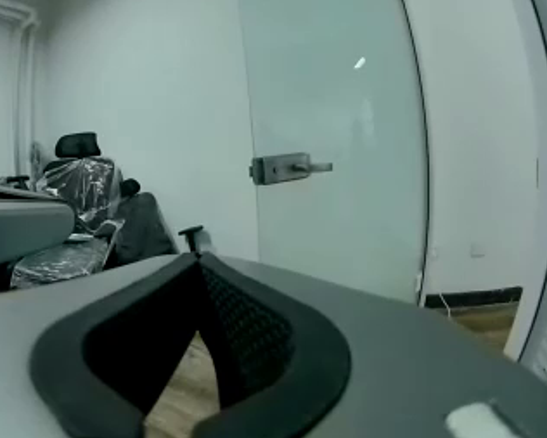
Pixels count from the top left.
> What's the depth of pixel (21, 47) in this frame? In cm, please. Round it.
148cm
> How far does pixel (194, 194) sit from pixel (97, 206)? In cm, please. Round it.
62cm
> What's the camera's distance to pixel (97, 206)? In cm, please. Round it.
130cm
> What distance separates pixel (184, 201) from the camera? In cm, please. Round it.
171cm
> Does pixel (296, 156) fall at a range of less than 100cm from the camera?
Yes
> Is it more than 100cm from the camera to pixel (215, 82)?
Yes
